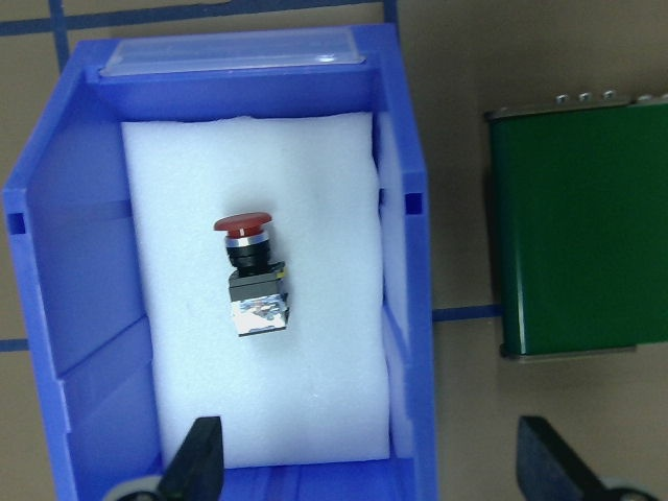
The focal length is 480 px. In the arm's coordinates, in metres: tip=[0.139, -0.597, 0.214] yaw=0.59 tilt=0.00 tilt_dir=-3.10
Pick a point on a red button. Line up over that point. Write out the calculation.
Red button: pixel (242, 224)
Where the gripper would land: (357, 304)
Offset right in the image ≈ -0.071 m
Offset up in the image ≈ 0.059 m
Image right, in the arm's axes = (cos(yaw), sin(yaw)) = (cos(0.59), sin(0.59)) = (0.831, 0.556)
Image up, in the arm's axes = (-sin(yaw), cos(yaw)) = (-0.556, 0.831)
Move = offset right × image right + offset up × image up = -0.071 × (0.831, 0.556) + 0.059 × (-0.556, 0.831) = (-0.092, 0.010) m
Target = tip + move = (0.139, -0.597) + (-0.092, 0.010) = (0.047, -0.587) m
Length of the move = √((-0.092)² + 0.010²) = 0.093 m
Already lined up (within 0.02 m)? 0.093 ≥ 0.02, so no
